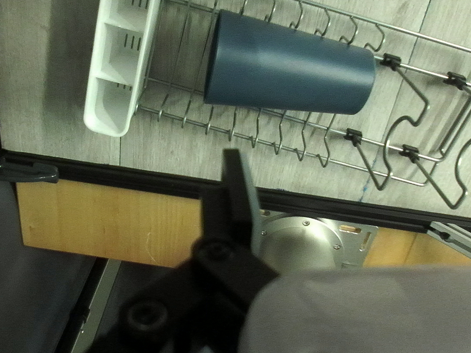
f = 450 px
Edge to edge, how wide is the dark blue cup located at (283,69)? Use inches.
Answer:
approximately 2.8 inches
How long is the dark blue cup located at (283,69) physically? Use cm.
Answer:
approximately 15.3 centimetres
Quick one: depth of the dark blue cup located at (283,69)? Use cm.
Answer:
approximately 39.8 centimetres
